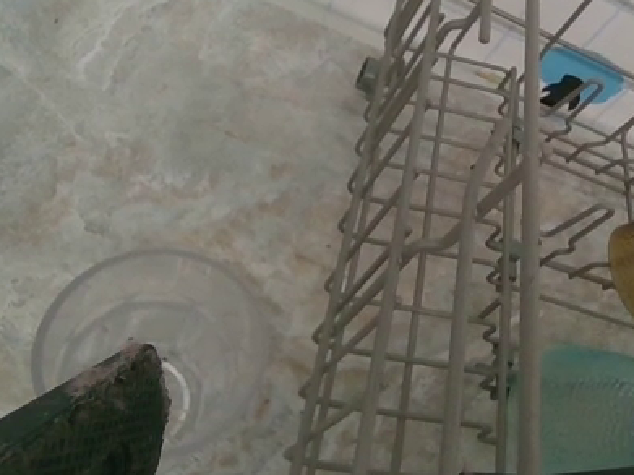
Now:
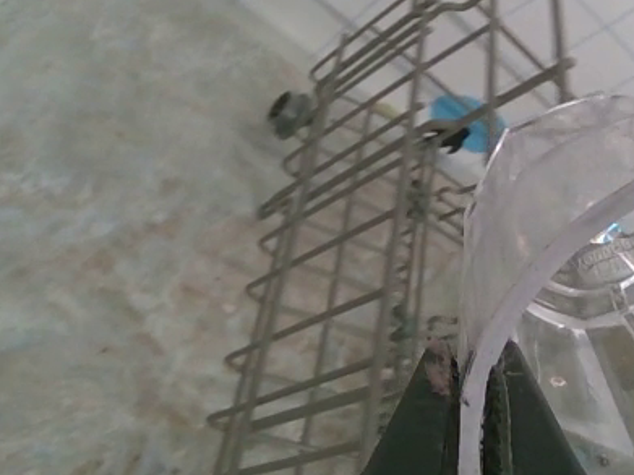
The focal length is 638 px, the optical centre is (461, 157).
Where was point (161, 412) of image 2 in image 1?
[285, 363]
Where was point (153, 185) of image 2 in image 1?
[262, 172]
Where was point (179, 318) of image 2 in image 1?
[295, 282]
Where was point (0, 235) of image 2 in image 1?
[137, 225]
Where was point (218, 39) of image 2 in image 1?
[311, 41]
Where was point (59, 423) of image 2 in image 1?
[196, 373]
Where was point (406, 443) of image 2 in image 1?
on the gripper
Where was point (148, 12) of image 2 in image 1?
[246, 29]
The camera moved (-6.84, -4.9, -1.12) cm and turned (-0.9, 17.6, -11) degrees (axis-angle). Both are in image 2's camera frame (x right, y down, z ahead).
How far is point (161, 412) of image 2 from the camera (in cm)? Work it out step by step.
Same point in image 1: (285, 363)
Lens distortion: small
Corrected for the turn = (285, 363) rotated by (0.9, -17.6, 11) degrees = (5, 320)
Disparity in x = 5 - 161 = -156 px
Pixels from centre = 5 - 461 = -456 px
Depth = (focal length × move right - pixels from centre × move ahead) / disparity = (638 × (-6.84) - (-456) × (-1.12)) / (-156) = (-4363.92 - 510.72) / (-156) = -4874.64 / (-156) = 31.2 cm
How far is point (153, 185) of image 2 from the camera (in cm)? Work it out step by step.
Same point in image 1: (262, 172)
Lens distortion: small
Corrected for the turn = (262, 172) rotated by (0.9, -17.6, 11) degrees = (19, 98)
Disparity in x = 19 - 153 = -134 px
Pixels from centre = 19 - 461 = -442 px
Depth = (focal length × move right - pixels from centre × move ahead) / disparity = (638 × (-6.84) - (-442) × (-1.12)) / (-134) = (-4363.92 - 495.04) / (-134) = -4858.96 / (-134) = 36.3 cm
